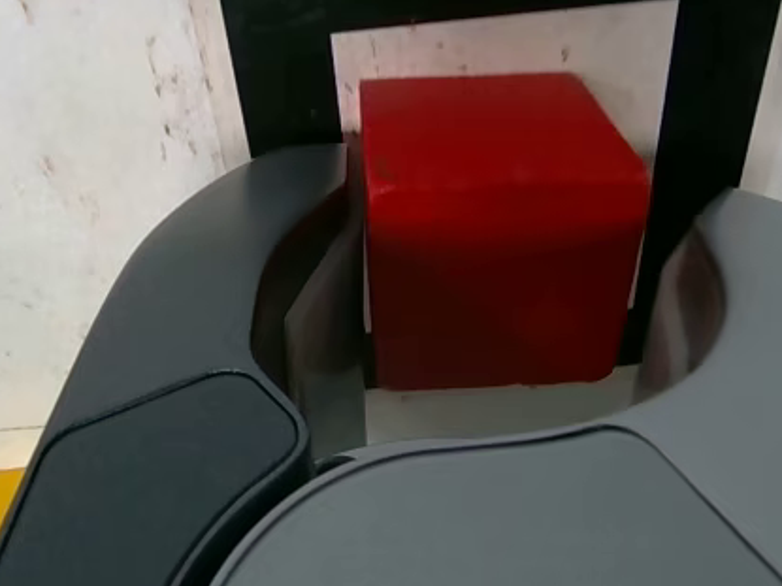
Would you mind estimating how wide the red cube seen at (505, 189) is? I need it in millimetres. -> 39 millimetres
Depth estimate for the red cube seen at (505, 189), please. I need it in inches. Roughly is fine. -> 4 inches
